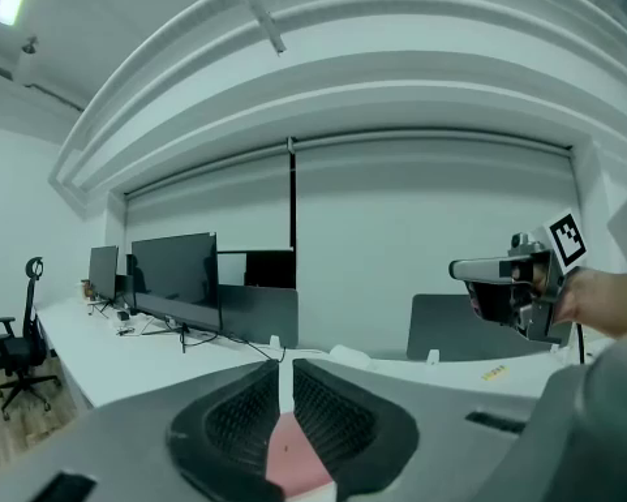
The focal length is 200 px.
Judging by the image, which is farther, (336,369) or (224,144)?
(224,144)

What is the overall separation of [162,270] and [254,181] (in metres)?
0.726

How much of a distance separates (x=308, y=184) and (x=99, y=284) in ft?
5.596

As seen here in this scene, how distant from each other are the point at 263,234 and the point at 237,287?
405mm

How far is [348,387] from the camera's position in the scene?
0.071m

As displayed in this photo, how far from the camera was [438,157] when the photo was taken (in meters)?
0.900

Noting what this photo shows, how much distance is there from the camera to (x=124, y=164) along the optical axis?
122.1cm

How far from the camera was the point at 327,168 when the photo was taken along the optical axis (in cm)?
102.6

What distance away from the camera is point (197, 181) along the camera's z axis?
123.9 cm

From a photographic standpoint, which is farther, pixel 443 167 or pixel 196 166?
pixel 196 166

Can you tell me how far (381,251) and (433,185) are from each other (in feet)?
1.373

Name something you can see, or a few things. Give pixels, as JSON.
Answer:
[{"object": "mat", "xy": [288, 455]}]

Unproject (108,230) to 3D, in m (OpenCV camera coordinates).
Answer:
(-1.920, -0.240, 1.282)

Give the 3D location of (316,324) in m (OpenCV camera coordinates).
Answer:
(0.020, 0.385, 1.002)

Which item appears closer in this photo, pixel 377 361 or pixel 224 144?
pixel 377 361

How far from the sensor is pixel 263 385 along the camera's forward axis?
0.274ft

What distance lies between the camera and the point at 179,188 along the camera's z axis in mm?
1284

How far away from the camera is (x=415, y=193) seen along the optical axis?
3.030 feet
